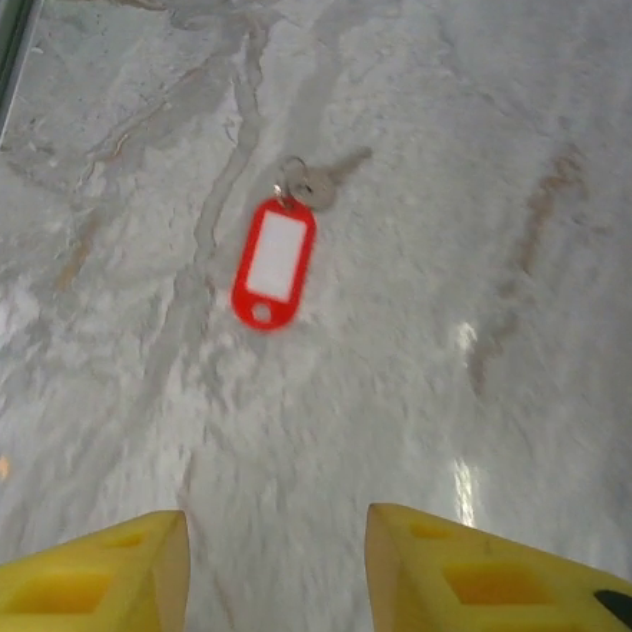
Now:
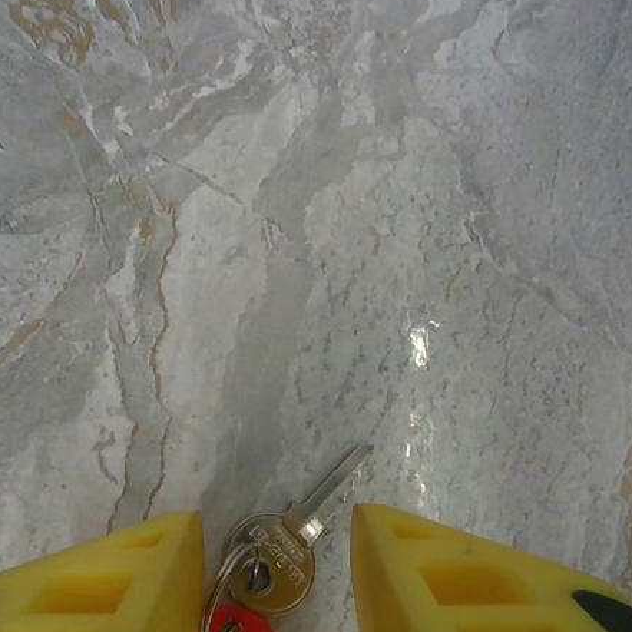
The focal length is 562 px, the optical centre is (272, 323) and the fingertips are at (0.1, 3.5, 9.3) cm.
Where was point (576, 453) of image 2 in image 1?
[498, 178]
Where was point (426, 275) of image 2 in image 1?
[410, 77]
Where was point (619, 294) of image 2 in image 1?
[539, 105]
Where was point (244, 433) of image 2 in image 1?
[299, 132]
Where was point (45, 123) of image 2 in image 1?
out of view
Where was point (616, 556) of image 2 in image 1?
[520, 234]
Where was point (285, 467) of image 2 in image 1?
[321, 151]
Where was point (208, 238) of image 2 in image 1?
[284, 44]
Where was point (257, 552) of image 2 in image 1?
[306, 180]
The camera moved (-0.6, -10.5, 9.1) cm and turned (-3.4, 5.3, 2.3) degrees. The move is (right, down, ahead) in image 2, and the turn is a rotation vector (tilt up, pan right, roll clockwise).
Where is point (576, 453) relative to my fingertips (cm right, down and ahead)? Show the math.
Same point in image 1: (498, 178)
Lens distortion: small
Without the rotation = (498, 178) rotated by (3.4, -5.3, -2.3) degrees = (436, 139)
Parallax in y = 139 - 453 = -314 px
Pixels from centre = 139 - 323 = -184 px
Depth = (focal length * move down - pixels from centre * move ahead) / parallax = (562 * (-10.5) - (-184) * 9.1) / (-314) = (-5901 - (-1674.4)) / (-314) = -4226.6 / (-314) = 13.5 cm
Right of the camera = (x - centre x) * depth / focal length = (576 - 272) * 13.5 / 562 = 7.3 cm
Down from the camera = (y - centre y) * depth / focal length = (453 - 323) * 13.5 / 562 = 3.1 cm
From the fingertips = (right, down, depth) - fingertips = (7.3, 3.1, 13.5) - (0.1, 3.5, 9.3) = (7.2, -0.4, 4.2) cm
If I closed now, would that point be between the fingertips? no
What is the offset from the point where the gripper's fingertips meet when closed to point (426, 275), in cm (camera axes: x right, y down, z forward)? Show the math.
Same point in image 1: (410, 77)
Lens distortion: small
Without the rotation = (410, 77) rotated by (3.4, -5.3, -2.3) degrees = (348, 37)
Parallax in y = 37 - 275 = -238 px
Pixels from centre = 37 - 323 = -286 px
Depth = (focal length * move down - pixels from centre * move ahead) / parallax = (562 * (-10.5) - (-286) * 9.1) / (-238) = (-5901 - (-2602.6)) / (-238) = -3298.4 / (-238) = 13.9 cm
Right of the camera = (x - centre x) * depth / focal length = (426 - 272) * 13.9 / 562 = 3.8 cm
Down from the camera = (y - centre y) * depth / focal length = (275 - 323) * 13.9 / 562 = -1.2 cm
From the fingertips = (right, down, depth) - fingertips = (3.8, -1.2, 13.9) - (0.1, 3.5, 9.3) = (3.7, -4.7, 4.6) cm
If I closed now, would that point be between the fingertips? no
